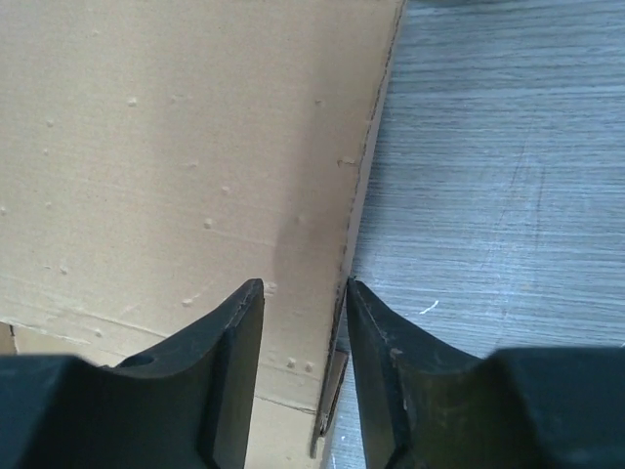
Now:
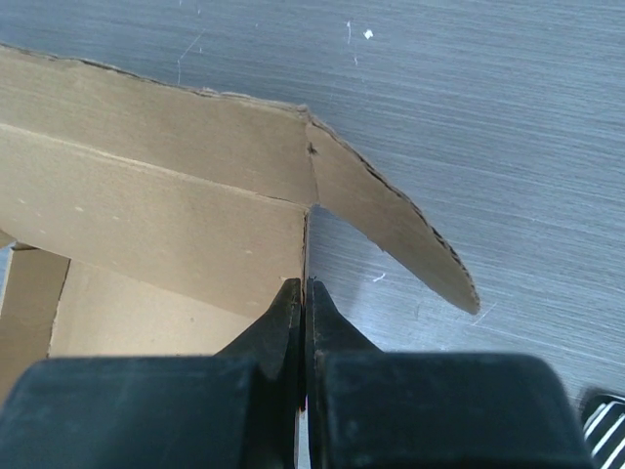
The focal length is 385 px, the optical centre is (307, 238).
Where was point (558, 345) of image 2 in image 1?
out of view
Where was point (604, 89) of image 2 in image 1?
out of view
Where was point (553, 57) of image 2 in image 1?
out of view
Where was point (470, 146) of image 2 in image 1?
[583, 39]
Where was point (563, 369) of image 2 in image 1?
out of view
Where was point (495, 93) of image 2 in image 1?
out of view
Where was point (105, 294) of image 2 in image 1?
hidden
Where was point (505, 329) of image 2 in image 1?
out of view
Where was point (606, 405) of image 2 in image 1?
out of view
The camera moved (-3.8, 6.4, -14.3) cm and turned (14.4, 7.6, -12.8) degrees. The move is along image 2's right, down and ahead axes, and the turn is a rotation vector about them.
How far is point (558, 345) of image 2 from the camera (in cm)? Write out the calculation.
Match in image 1: out of view, so can't triangulate
Estimated depth: about 31.5 cm
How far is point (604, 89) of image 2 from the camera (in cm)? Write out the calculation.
Match in image 1: out of view, so can't triangulate
Estimated depth: about 30.0 cm
